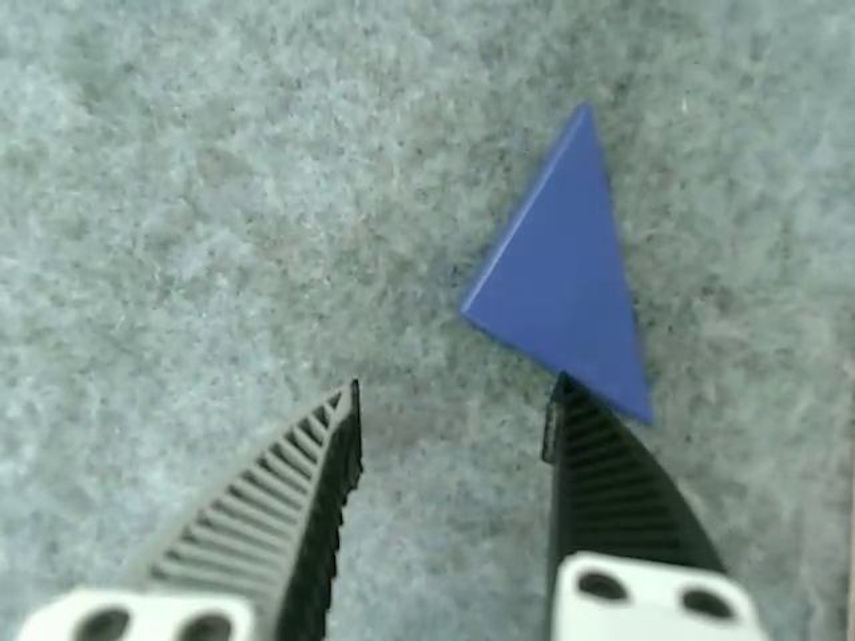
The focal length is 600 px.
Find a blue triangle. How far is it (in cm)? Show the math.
Position in the image: (551, 290)
Edges: (468, 293), (622, 263)
Size in pixels = √((622 - 468)² + (293 - 263)²) = 157 px
Real size ≈ 3.2 cm
Depth = focal length × real size / size in pixels = 600 × 3.2 / 157 = 12.2 cm
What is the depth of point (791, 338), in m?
0.14
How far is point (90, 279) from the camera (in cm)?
12.2
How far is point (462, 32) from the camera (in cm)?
12.4
